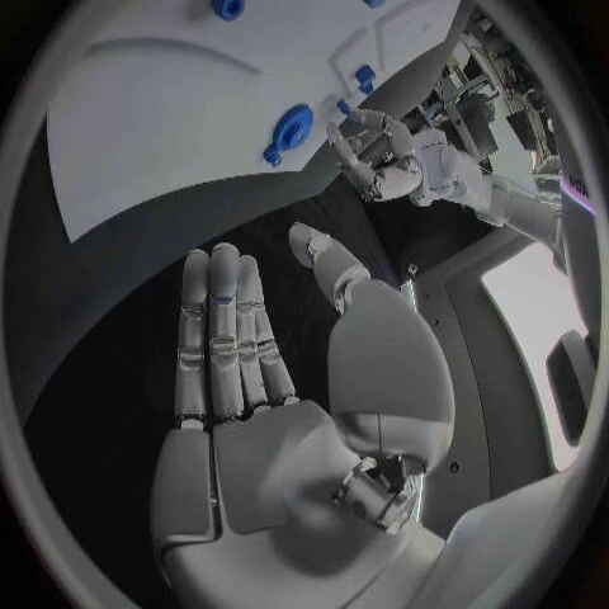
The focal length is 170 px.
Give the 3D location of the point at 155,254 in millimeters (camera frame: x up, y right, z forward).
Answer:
(56, -200, 182)

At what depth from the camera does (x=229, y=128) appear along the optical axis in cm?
11.5

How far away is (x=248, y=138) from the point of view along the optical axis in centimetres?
14.5

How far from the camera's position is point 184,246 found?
0.773 ft

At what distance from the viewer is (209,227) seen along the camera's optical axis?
25.9cm

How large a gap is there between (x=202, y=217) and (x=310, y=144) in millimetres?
210

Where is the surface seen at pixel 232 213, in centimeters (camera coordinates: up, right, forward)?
(13.7, -12.7, 28.9)

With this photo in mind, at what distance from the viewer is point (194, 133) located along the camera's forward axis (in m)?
0.093

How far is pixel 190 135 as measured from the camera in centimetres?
9.2

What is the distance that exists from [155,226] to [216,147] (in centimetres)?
10.2

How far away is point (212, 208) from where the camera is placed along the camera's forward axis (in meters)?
0.225

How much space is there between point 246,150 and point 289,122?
56mm

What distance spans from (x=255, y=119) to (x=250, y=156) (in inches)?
2.01

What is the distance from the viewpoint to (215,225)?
268 mm

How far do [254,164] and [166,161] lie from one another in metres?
0.125

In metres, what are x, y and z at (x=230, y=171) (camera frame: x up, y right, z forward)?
(0.128, -0.084, 0.172)

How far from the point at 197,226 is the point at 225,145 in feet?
0.434

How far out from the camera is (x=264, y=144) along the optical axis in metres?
0.171
